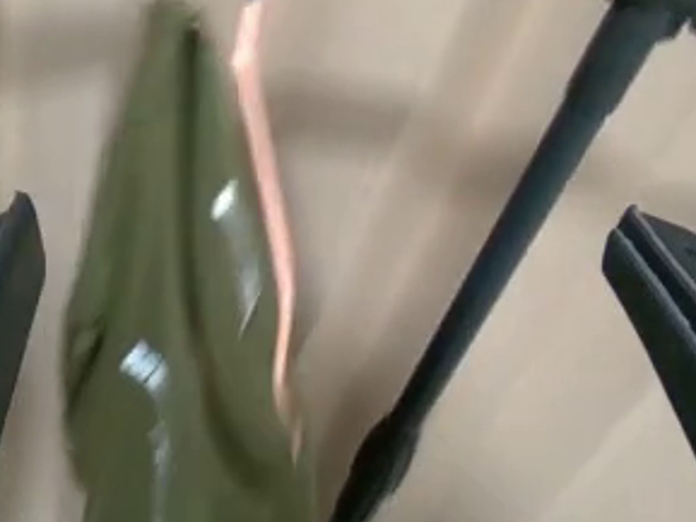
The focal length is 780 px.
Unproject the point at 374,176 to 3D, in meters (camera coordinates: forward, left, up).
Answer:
(0.707, -0.023, 0.075)

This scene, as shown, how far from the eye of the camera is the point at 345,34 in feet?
2.000

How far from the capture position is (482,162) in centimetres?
70.6

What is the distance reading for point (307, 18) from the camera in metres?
0.596

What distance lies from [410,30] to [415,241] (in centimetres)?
21.9

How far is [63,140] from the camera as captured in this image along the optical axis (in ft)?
2.166

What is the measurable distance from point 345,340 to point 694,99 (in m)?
0.403

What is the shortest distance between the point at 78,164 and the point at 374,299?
0.323 meters

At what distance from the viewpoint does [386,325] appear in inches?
33.19

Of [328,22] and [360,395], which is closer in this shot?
[328,22]

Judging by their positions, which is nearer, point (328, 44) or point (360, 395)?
point (328, 44)

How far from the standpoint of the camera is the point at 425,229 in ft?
2.473

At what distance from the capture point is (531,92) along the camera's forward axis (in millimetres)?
661

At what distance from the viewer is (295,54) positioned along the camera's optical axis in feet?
2.024

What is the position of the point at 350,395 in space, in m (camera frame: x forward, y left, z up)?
(0.914, -0.002, -0.157)

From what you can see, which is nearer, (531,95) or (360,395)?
(531,95)

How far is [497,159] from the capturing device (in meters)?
0.706

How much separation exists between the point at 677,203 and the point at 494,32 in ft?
0.887

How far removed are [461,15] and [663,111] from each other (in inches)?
8.30

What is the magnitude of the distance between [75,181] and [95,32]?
0.153 m

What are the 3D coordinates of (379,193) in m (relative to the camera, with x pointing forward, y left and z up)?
(0.720, -0.027, 0.061)
